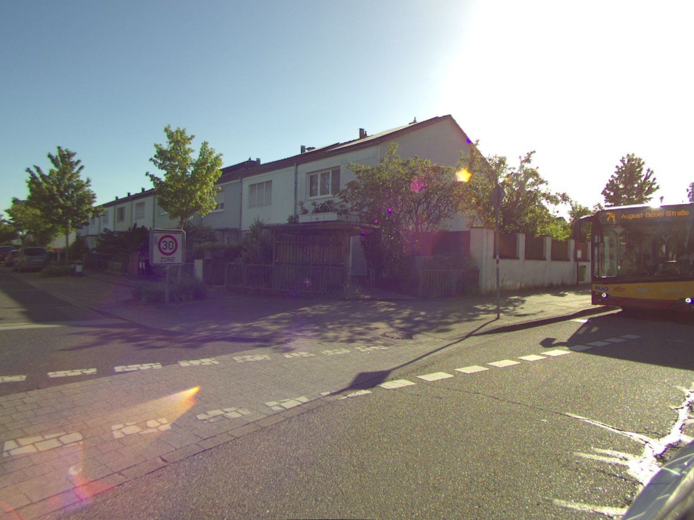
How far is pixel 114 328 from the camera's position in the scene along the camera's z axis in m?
8.04

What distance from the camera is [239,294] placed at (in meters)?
14.3

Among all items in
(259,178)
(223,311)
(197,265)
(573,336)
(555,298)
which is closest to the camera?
(573,336)

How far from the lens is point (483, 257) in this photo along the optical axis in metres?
15.3

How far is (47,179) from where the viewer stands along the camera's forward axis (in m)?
24.5

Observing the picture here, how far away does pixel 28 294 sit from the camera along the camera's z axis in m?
15.1

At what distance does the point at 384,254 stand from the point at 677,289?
8.59 m

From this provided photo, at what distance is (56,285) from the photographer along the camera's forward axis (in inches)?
764

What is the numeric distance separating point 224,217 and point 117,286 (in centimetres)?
1119

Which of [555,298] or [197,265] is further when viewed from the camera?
[197,265]

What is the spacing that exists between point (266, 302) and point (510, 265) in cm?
958

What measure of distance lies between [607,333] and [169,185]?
11798 millimetres

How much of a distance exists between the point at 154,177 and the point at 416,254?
8.90 m

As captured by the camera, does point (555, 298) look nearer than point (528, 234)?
Yes

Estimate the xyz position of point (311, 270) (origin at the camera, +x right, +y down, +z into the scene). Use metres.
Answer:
(-1.14, 0.33, 13.81)

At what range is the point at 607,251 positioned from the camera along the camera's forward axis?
1331 centimetres

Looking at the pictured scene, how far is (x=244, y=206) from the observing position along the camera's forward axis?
89.2 feet

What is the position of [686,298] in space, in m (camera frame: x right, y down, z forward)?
(8.17, 0.89, 10.74)

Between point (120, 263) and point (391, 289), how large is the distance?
59.1 feet

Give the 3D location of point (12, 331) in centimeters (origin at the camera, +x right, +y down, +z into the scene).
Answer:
(-572, 118, 716)

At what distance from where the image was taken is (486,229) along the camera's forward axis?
50.1 ft

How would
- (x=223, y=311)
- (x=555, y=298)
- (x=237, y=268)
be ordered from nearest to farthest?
(x=223, y=311), (x=555, y=298), (x=237, y=268)

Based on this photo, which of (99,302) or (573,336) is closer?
(573,336)
